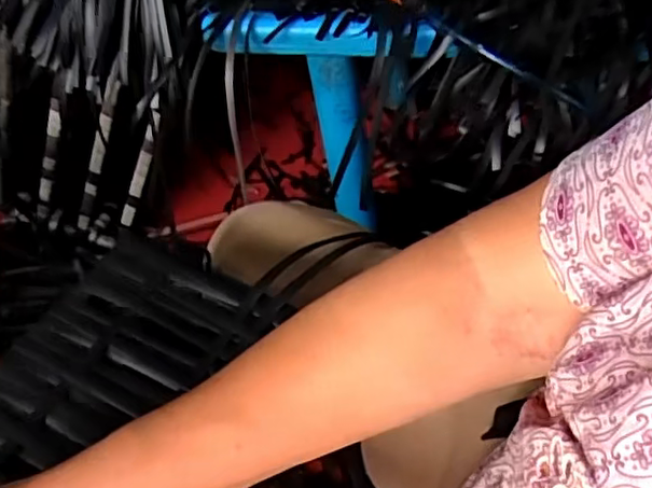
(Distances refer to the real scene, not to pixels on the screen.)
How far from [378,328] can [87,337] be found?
0.774ft

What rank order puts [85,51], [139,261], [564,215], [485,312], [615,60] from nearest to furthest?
[564,215] → [485,312] → [139,261] → [615,60] → [85,51]

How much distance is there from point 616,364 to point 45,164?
1.055m

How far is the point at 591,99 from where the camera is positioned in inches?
23.92

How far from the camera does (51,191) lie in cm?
119.0

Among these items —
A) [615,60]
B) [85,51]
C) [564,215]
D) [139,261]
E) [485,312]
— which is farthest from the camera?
[85,51]

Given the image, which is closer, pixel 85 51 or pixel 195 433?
pixel 195 433

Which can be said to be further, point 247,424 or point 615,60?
point 615,60

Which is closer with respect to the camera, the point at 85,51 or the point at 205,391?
the point at 205,391

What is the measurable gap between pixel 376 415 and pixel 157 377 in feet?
0.560

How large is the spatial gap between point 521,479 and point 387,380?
0.073 metres

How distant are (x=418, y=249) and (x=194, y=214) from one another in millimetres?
910

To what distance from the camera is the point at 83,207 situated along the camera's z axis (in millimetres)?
1184

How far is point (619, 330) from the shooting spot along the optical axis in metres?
0.260

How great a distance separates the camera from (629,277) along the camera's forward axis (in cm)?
26.2

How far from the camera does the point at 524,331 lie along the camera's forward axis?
0.314 metres

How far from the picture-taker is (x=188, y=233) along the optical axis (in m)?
1.214

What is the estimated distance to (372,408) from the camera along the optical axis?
31.4cm

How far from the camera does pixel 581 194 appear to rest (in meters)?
0.269

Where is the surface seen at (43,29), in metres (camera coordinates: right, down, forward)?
(-0.281, -0.216, 0.731)

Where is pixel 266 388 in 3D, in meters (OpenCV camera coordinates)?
(-0.025, 0.065, 0.304)

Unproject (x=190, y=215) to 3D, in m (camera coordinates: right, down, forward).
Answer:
(-0.225, -0.045, 1.196)

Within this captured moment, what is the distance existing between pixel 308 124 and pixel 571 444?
1.141m
